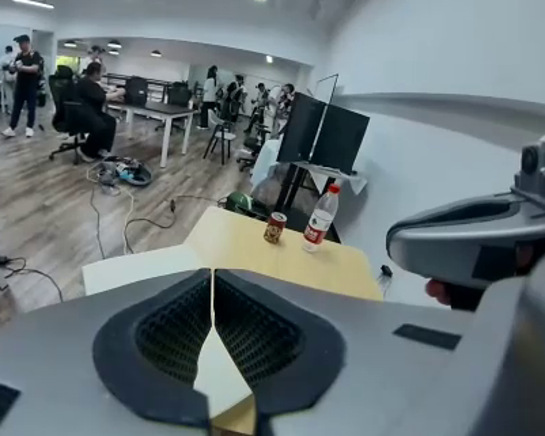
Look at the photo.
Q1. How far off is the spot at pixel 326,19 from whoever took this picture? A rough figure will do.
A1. 3.0 meters.

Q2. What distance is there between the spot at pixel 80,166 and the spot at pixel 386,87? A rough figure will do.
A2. 3.3 meters.

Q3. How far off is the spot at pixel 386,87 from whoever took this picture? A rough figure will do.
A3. 1.5 meters.

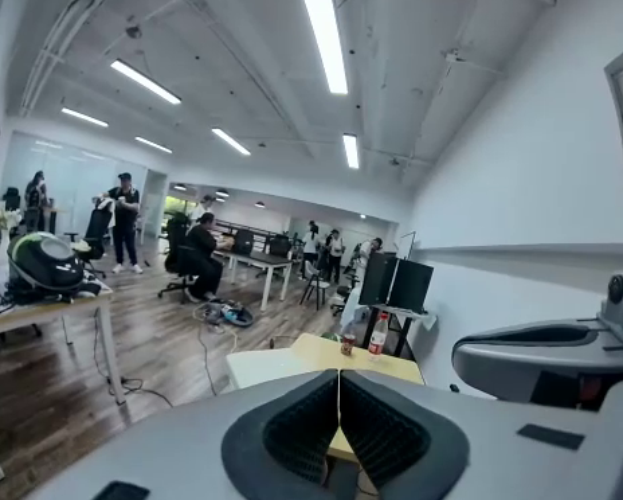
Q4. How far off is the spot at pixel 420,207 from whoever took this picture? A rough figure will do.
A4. 3.6 meters.

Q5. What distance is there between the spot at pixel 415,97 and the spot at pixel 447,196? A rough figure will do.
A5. 1.4 meters.

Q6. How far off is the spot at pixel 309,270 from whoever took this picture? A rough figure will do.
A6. 3.7 meters.

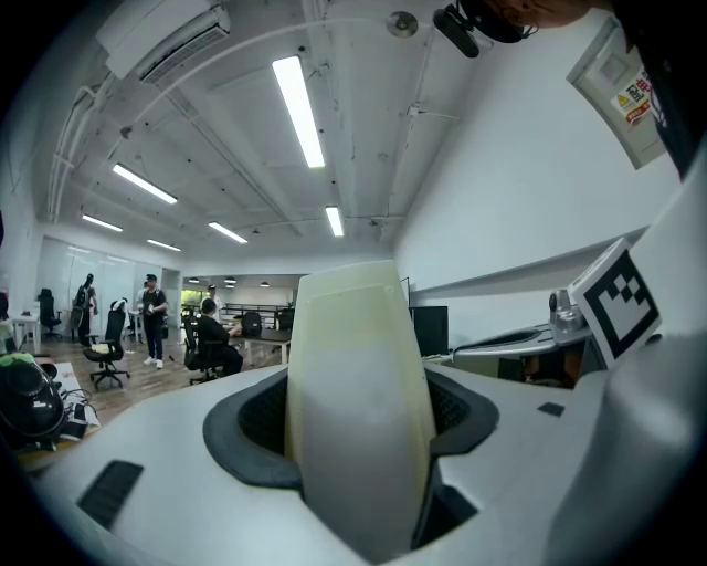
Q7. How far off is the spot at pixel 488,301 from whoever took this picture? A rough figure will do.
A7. 1.3 meters.

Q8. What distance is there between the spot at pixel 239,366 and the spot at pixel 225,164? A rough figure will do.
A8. 3.4 meters.

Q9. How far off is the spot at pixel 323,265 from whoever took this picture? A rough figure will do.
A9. 4.9 meters.

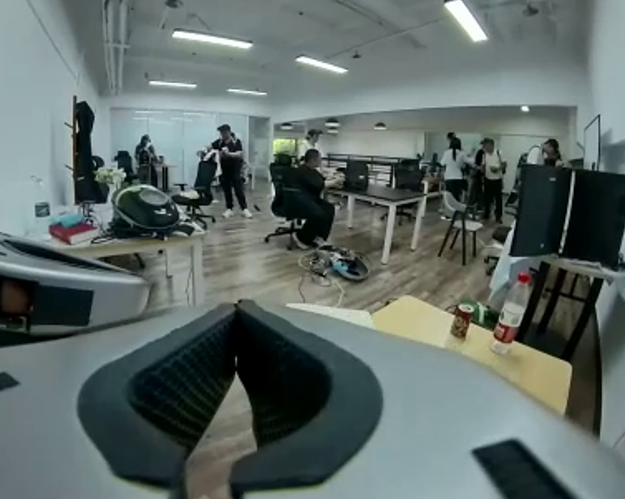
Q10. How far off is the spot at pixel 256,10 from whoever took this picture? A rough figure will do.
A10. 2.8 meters.

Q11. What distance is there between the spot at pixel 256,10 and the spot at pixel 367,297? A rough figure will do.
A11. 4.4 meters.

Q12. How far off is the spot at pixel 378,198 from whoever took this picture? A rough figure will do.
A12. 2.9 meters.

